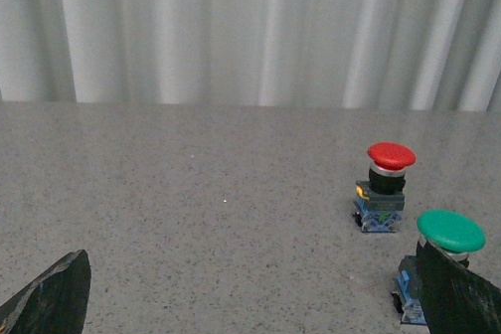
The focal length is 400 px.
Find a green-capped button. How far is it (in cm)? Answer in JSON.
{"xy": [456, 234], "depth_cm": 24.0}
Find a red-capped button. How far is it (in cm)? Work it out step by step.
Pixel: (393, 157)
Edges: (370, 156), (415, 156)
Span in the image = 415 − 370 = 45 px
Physical span ≈ 3.6 cm
Depth = focal length × physical span ÷ span in the image = 400 × 3.6 ÷ 45 = 32.0 cm
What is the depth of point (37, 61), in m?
0.66
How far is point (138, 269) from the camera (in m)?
0.32
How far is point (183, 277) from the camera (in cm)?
31.1
